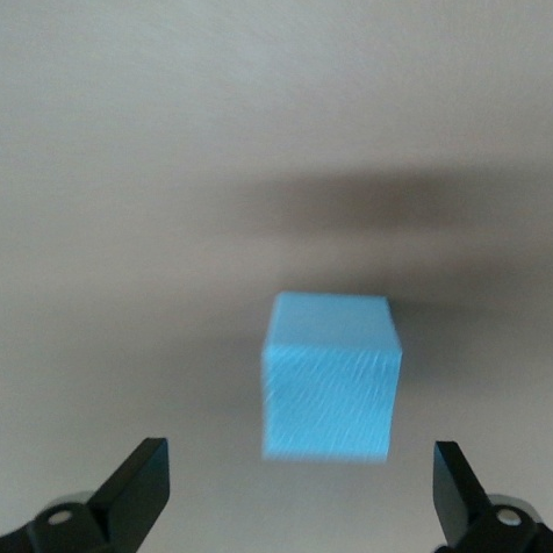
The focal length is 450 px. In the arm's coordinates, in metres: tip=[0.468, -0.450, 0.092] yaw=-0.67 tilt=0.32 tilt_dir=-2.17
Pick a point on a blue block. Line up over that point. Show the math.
Blue block: at (330, 376)
Going straight down, the gripper lands at: (306, 370)
Error right in the image ≈ 0.012 m
Error up in the image ≈ -0.003 m
Image right, in the arm's axes = (cos(yaw), sin(yaw)) = (cos(-0.67), sin(-0.67)) = (0.784, -0.621)
Image up, in the arm's axes = (-sin(yaw), cos(yaw)) = (0.621, 0.784)
Move = error right × image right + error up × image up = 0.012 × (0.784, -0.621) + (-0.003) × (0.621, 0.784) = (0.008, -0.010) m
Target = tip + move = (0.468, -0.450) + (0.008, -0.010) = (0.476, -0.460) m
Length of the move = √(0.008² + (-0.010)²) = 0.013 m
Lined up already (within 0.02 m)? 0.013 < 0.02, so yes
